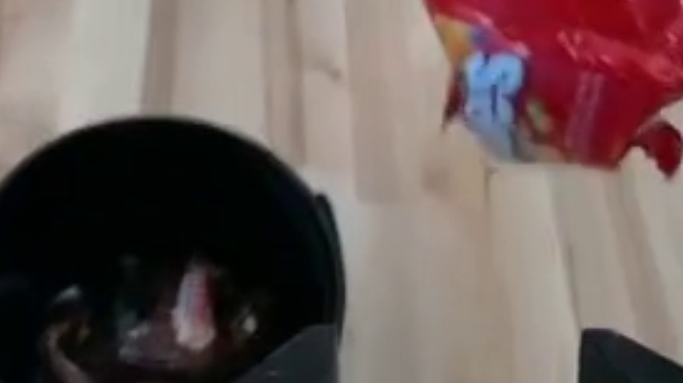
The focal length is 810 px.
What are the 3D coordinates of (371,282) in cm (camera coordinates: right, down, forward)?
(1.8, 5.3, 46.9)

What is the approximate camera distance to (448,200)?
0.51 m

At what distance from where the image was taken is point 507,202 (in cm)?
52.1

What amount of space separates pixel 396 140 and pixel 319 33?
0.308 ft

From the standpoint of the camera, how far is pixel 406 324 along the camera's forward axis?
46.0 centimetres

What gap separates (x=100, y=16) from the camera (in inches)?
20.21

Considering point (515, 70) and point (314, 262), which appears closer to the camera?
point (515, 70)

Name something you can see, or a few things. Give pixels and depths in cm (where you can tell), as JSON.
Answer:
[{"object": "pack", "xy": [567, 63], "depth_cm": 14.1}, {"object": "black cup", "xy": [147, 304]}]

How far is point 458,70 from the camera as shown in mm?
149

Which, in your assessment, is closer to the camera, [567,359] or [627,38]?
[627,38]

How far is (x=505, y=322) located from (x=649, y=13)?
357 mm

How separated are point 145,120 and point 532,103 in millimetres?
236

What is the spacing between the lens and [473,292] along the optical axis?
0.48 meters

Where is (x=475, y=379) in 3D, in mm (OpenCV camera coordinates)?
(77, 108, 454)

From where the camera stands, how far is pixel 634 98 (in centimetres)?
13.9

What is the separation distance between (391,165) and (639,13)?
1.224 ft

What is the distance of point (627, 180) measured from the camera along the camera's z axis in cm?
55.8
